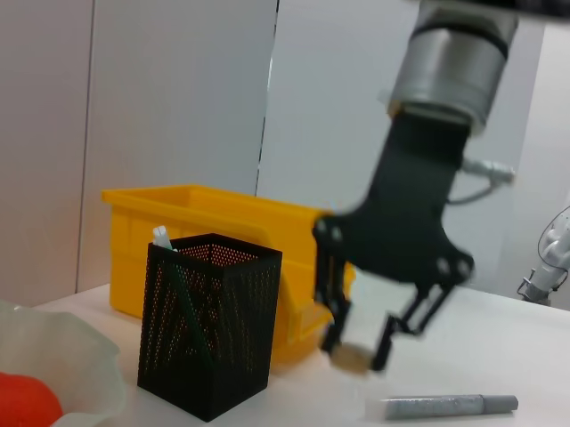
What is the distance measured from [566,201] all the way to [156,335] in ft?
6.947

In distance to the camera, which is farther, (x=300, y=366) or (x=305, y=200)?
(x=305, y=200)

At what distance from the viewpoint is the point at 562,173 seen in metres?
2.118

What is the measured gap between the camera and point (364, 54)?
0.830 meters

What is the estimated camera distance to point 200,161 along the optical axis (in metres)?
0.743

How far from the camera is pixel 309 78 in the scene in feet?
2.836

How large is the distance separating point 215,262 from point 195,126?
0.321 meters

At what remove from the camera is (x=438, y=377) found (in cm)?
48.1

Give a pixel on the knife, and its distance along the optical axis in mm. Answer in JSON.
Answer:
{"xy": [163, 238], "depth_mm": 383}

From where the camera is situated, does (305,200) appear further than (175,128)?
Yes

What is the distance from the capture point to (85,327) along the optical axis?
36.0 centimetres

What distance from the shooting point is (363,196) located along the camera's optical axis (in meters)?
0.856

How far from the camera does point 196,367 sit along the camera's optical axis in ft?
1.209

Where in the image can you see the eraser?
[352,358]

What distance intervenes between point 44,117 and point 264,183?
45.4cm

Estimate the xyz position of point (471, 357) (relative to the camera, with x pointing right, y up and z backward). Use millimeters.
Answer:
(189, -139, -536)

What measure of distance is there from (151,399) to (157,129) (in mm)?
352

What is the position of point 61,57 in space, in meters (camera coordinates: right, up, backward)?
(-0.200, 0.146, -0.503)

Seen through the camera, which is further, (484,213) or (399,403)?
(484,213)
